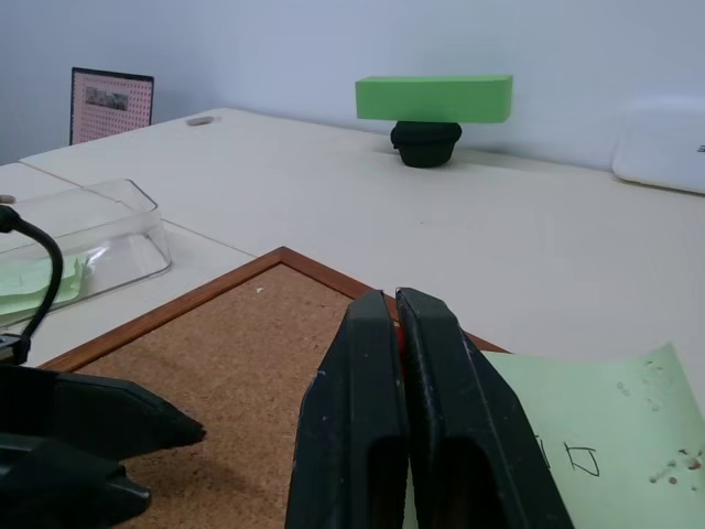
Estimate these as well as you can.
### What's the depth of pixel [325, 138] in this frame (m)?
about 0.676 m

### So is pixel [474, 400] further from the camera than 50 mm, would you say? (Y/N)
Y

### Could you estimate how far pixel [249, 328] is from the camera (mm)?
about 276 mm

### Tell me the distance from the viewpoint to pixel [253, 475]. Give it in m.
about 0.188 m

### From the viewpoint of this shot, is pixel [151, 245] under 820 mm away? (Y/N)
Y

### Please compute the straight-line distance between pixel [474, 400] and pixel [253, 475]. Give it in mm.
about 157 mm

